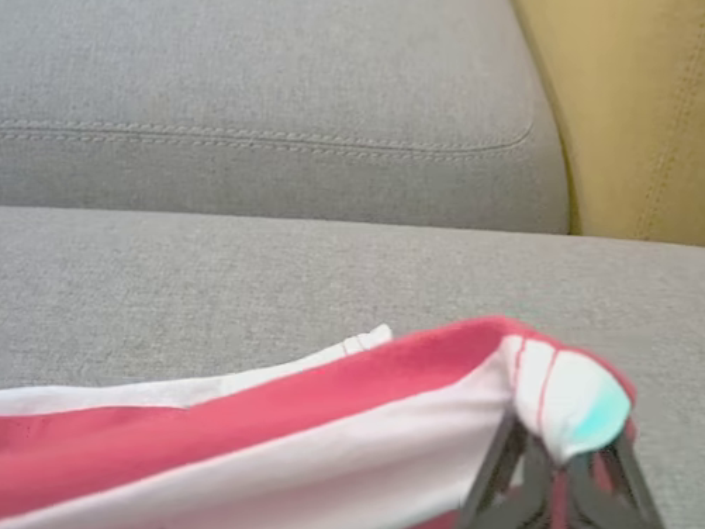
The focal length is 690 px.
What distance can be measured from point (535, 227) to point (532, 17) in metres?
0.27

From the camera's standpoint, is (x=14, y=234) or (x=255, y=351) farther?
(x=14, y=234)

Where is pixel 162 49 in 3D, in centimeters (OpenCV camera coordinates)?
(-10.9, -12.8, 48.5)

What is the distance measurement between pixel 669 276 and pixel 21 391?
0.809ft

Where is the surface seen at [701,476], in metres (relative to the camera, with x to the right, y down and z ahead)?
(0.109, 0.067, 0.199)

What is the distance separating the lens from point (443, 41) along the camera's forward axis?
532 millimetres

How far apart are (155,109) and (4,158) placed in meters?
0.08

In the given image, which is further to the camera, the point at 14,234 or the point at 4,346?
the point at 14,234

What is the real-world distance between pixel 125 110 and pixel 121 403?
0.28 metres

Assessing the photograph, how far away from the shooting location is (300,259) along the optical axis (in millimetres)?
298

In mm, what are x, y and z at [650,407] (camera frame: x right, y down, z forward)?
(102, 49, 224)

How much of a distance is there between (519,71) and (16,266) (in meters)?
0.37

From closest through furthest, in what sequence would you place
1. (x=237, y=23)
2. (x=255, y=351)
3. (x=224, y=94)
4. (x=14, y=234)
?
(x=255, y=351) < (x=14, y=234) < (x=224, y=94) < (x=237, y=23)

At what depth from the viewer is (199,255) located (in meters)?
0.30

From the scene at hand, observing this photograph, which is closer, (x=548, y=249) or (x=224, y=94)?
(x=548, y=249)

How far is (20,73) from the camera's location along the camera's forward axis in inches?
18.51

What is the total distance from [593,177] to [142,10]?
310mm

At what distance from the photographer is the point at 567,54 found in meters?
0.53

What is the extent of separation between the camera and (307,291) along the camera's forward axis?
27.7 cm

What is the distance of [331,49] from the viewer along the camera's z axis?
49.7 centimetres

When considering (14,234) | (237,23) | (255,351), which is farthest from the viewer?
(237,23)

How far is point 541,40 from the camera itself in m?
0.61

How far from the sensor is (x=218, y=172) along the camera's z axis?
0.46 metres
